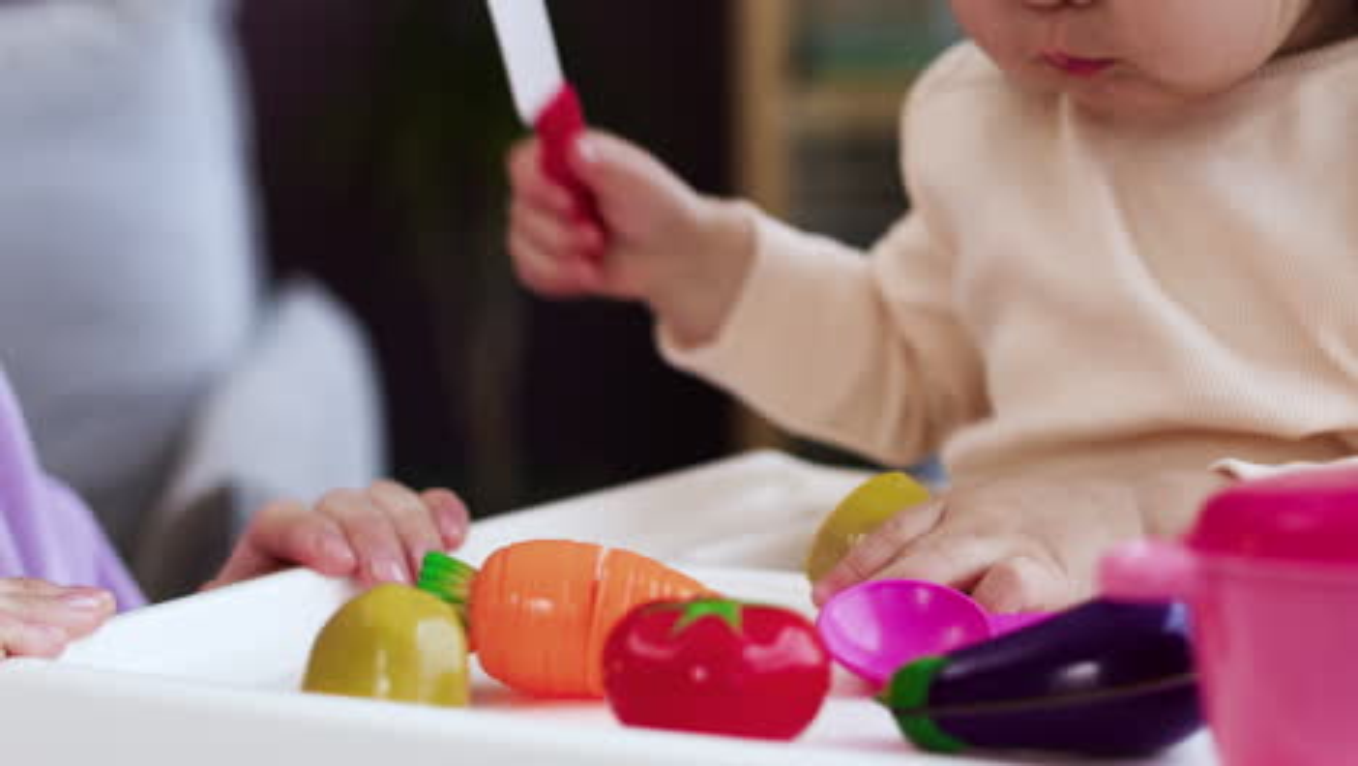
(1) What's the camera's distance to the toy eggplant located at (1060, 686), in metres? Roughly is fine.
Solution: 0.90 metres
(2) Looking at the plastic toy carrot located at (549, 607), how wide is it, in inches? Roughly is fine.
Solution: 2 inches
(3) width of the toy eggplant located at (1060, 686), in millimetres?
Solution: 42 millimetres
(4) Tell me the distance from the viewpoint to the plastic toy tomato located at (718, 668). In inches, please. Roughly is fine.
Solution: 37 inches
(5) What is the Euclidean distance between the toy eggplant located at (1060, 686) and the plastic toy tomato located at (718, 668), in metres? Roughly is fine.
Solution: 0.11 metres
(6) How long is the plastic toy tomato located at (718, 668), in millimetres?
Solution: 72 millimetres
